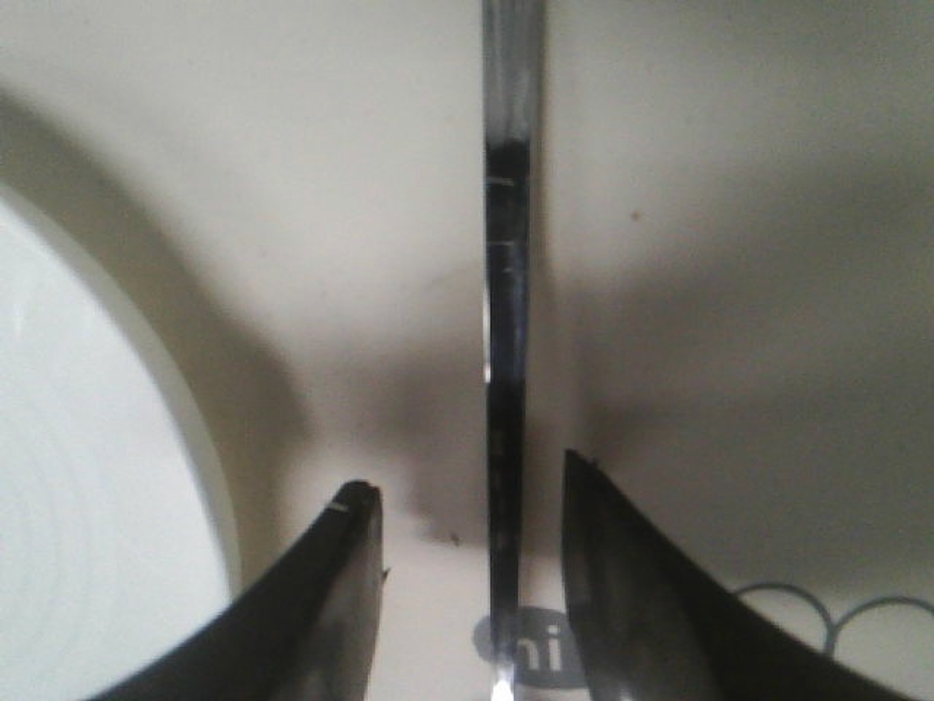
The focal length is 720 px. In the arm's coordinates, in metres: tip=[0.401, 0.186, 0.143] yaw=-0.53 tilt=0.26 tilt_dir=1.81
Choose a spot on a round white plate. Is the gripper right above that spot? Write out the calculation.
Round white plate: pixel (118, 558)
Going straight down, the gripper lands at: (498, 484)
Error right in the image ≈ -0.078 m
Error up in the image ≈ -0.017 m
Image right, in the arm's axes = (cos(yaw), sin(yaw)) = (cos(-0.53), sin(-0.53)) = (0.863, -0.506)
Image up, in the arm's axes = (-sin(yaw), cos(yaw)) = (0.506, 0.863)
Move = error right · image right + error up · image up = -0.078 · (0.863, -0.506) + (-0.017) · (0.506, 0.863) = (-0.076, 0.025) m
New position = tip + move = (0.401, 0.186) + (-0.076, 0.025) = (0.325, 0.211) m
Length of the move = √((-0.076)² + 0.025²) = 0.080 m
Lined up (within 0.02 m)? 0.080 ≥ 0.02, so no
